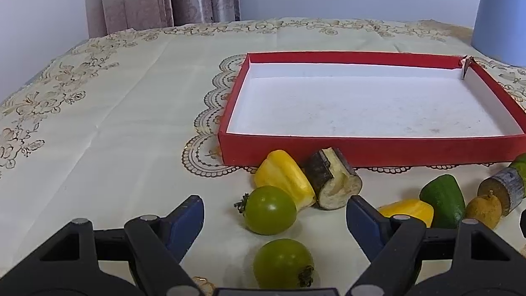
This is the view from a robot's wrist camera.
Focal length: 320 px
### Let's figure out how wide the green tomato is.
3.5 cm or so.

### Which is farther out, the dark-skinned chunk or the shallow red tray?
The shallow red tray is more distant.

